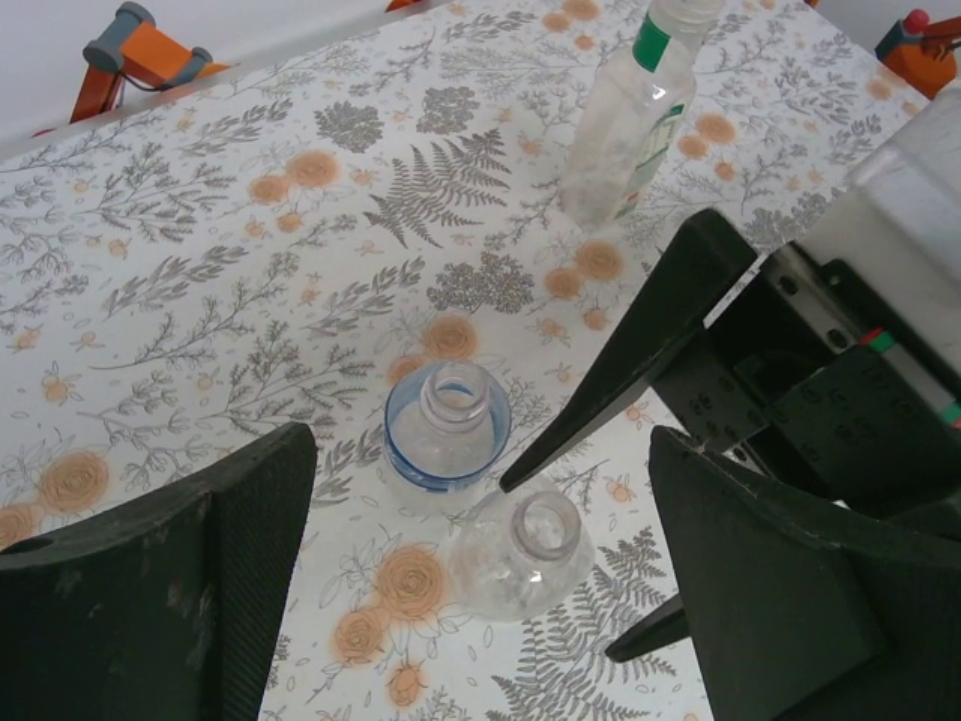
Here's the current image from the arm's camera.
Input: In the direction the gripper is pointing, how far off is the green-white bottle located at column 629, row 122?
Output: Roughly 304 mm.
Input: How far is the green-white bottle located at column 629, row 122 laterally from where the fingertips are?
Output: 101 mm to the right.
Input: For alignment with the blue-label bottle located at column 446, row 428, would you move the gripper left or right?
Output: Left for the blue-label bottle located at column 446, row 428.
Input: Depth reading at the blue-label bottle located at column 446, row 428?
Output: Close to 267 mm.
